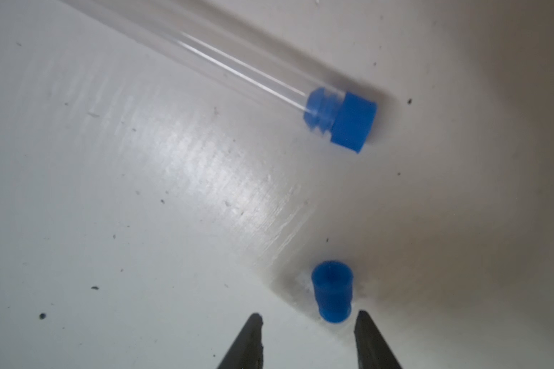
What direction, left or right, puts the gripper in line with the blue stopper at (332, 274)?
=> Right.
What distance lies between the test tube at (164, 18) and the tips of the gripper? Answer in millimetres.
=> 115mm.
How far is the blue stopper at (332, 274) beyond where the jaws currently end, along the gripper axis? Answer in millimetres.
=> 14mm.
